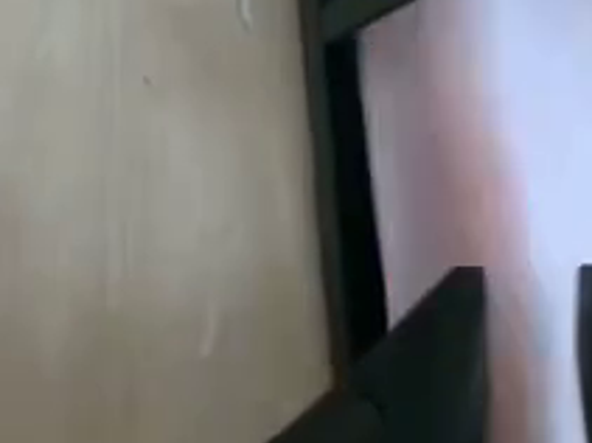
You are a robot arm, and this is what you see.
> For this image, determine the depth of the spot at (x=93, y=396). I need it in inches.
5.4 inches.
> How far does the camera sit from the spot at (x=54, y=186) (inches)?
5.4 inches.
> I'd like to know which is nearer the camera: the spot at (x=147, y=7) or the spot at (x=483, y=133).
The spot at (x=483, y=133).
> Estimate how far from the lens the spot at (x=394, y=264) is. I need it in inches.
5.5 inches.
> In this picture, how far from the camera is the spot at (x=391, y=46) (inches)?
5.3 inches.
